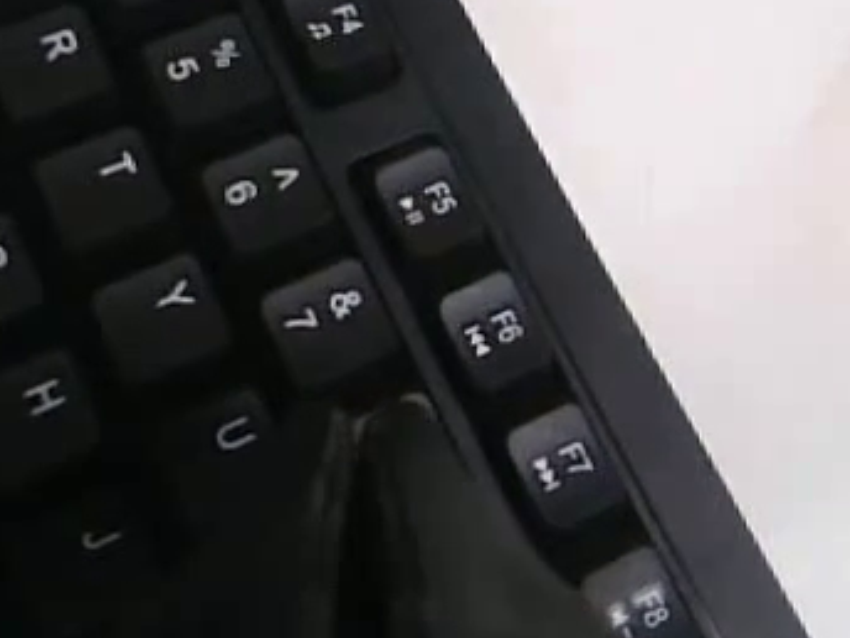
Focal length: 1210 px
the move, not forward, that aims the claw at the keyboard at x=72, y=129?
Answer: Move 3.5 centimeters left and 2.8 centimeters up.
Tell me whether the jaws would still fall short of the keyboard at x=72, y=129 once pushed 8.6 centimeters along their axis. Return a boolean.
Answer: false
